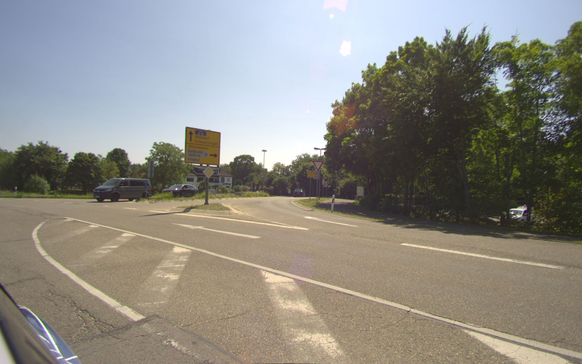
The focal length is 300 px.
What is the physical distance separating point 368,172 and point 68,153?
71.6m

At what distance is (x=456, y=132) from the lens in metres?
16.5

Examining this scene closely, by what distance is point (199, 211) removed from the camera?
15.2 m

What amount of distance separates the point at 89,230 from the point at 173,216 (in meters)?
4.04

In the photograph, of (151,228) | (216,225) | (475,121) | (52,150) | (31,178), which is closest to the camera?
(151,228)

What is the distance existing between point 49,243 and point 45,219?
6.85m

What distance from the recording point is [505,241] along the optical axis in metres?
7.89

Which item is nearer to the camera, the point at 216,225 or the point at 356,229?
the point at 356,229

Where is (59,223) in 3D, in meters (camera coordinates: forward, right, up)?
(11.41, -8.57, -1.55)

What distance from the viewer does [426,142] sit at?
1735 cm

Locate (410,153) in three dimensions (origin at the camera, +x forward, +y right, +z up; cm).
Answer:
(2025, 828, 177)

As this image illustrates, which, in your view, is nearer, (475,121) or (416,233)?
(416,233)

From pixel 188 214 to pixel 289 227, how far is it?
6.53 m

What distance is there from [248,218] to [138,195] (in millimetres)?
18612

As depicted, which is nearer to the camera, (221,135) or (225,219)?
(225,219)

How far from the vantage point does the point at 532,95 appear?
13081mm

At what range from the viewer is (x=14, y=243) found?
7.59m

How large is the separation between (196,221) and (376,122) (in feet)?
47.4

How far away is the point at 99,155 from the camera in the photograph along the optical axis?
71.4m

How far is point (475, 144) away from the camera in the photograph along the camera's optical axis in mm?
21151

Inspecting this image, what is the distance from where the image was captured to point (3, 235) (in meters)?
8.97

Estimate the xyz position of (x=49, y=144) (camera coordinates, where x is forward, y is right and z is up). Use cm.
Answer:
(6637, -5204, 777)

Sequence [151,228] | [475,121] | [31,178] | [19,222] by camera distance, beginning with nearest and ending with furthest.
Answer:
1. [151,228]
2. [19,222]
3. [475,121]
4. [31,178]
